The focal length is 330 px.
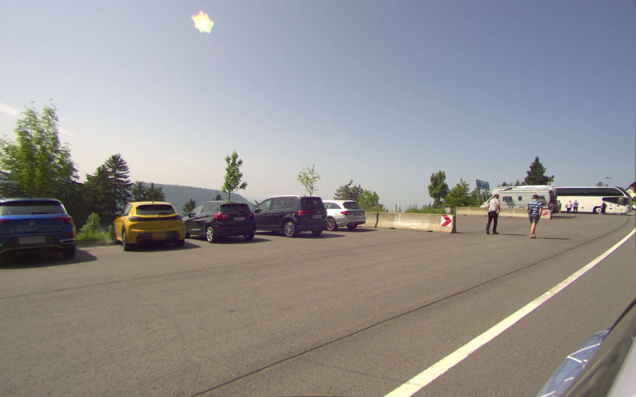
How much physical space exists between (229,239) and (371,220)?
8.21 metres

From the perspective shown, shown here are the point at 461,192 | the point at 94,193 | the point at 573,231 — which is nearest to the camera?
the point at 573,231

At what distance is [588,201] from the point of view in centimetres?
4222

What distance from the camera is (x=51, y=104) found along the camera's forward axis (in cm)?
1206

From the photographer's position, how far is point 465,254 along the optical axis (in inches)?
346

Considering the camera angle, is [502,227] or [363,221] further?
[502,227]

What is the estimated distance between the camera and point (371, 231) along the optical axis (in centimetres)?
1490

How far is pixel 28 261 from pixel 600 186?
179 ft

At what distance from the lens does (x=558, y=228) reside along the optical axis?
1760 centimetres

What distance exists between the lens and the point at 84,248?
10638 mm

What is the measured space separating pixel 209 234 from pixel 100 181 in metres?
79.2

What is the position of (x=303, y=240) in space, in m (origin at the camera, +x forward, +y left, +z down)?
(11.79, 0.37, 1.58)

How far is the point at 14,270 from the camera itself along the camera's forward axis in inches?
279

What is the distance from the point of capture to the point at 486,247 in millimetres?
10016

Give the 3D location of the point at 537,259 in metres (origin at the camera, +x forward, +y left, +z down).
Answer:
(8.23, -5.60, 1.56)

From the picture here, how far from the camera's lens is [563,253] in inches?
355

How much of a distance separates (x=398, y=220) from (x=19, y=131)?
1582 centimetres

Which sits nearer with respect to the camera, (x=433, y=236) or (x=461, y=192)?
(x=433, y=236)

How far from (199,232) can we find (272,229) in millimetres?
2949

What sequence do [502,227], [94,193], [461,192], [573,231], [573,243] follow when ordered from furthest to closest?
[94,193] → [461,192] → [502,227] → [573,231] → [573,243]

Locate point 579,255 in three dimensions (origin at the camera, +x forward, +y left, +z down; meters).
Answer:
(8.78, -7.11, 1.57)

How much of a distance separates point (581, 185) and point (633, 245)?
40736 millimetres

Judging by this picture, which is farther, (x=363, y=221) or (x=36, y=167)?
(x=363, y=221)
